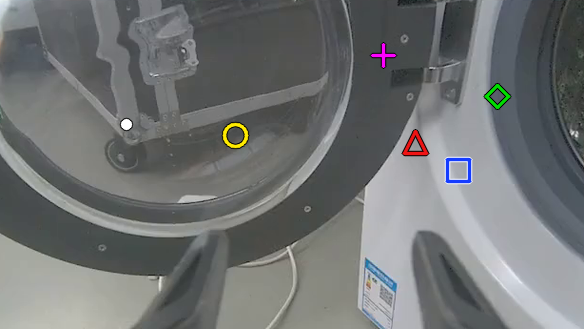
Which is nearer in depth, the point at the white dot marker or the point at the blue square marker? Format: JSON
{"value": "point at the white dot marker"}
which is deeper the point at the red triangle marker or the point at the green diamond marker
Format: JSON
{"value": "point at the red triangle marker"}
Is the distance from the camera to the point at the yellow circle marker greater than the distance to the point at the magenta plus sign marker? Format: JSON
{"value": false}
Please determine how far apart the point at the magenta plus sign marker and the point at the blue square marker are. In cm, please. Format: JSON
{"value_cm": 15.9}
